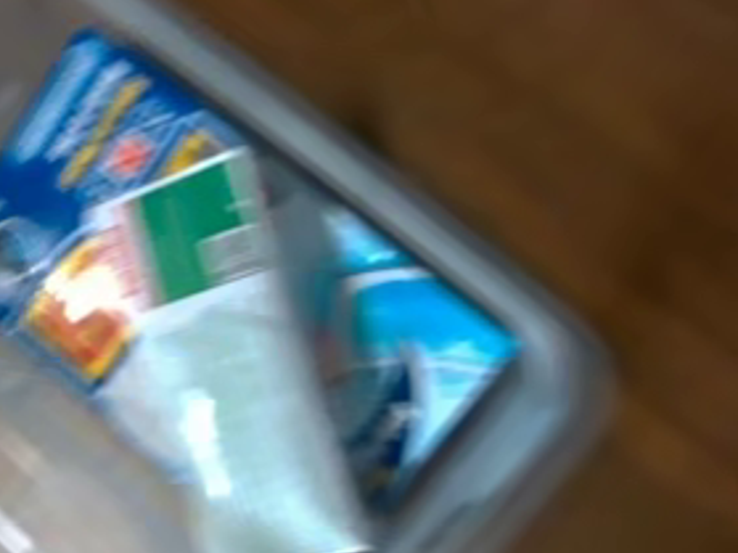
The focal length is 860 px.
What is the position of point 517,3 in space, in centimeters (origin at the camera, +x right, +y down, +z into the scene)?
(4.6, -8.7, 29.3)

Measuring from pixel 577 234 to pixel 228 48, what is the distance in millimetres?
133

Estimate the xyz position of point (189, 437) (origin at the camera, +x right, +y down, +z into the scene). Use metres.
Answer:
(-0.053, 0.047, 0.245)

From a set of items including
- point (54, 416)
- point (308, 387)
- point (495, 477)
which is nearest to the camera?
point (308, 387)

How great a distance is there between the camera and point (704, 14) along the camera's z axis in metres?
0.288

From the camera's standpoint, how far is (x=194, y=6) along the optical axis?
30.3cm

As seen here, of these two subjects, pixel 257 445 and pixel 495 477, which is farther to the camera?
pixel 495 477

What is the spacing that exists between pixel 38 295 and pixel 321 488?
11.8 centimetres

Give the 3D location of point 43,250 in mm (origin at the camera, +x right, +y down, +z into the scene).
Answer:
(-109, -9, 276)

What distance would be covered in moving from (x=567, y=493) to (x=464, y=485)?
0.133 feet

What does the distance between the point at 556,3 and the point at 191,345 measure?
0.160m

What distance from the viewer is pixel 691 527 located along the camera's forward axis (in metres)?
0.288

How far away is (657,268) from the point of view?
0.947 ft

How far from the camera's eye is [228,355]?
0.242 metres

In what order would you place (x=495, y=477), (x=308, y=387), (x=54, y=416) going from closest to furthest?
(x=308, y=387), (x=495, y=477), (x=54, y=416)

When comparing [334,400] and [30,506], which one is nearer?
[334,400]

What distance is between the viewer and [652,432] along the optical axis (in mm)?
289

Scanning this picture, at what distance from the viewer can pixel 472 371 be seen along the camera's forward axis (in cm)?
26.4

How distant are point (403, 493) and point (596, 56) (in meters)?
0.150

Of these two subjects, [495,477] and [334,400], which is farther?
[495,477]

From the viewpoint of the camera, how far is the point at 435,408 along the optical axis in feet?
0.866

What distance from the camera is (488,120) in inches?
11.56

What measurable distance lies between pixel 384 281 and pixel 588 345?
0.073m
